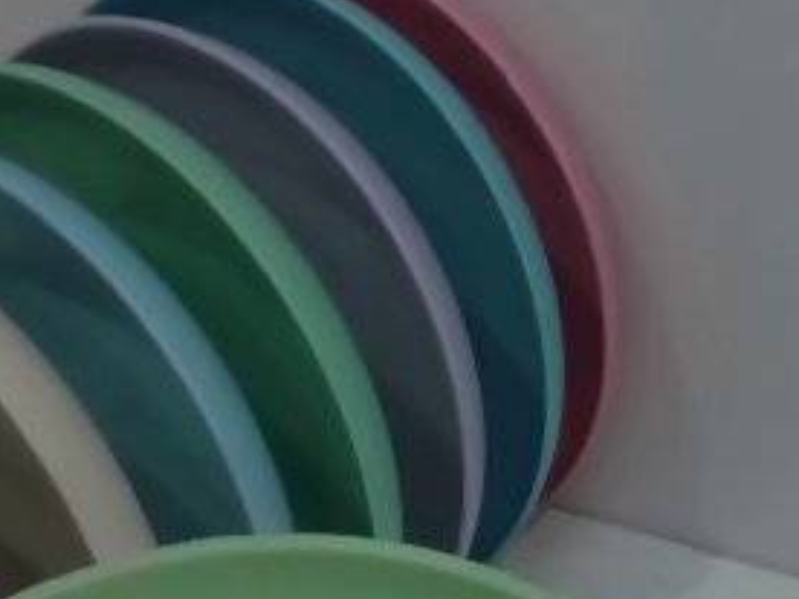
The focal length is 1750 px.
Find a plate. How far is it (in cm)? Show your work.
Location: (259, 122)
Edge pixels: (122, 19), (483, 464)
Apparent span = √((483 − 122)² + (464 − 19)²) = 573 px
Real span ≈ 14.5 cm
Depth = focal length × real span / apparent span = 1750 × 14.5 / 573 = 44.3 cm
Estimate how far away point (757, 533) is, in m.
0.533
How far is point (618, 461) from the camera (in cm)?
54.6
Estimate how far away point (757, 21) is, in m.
0.441
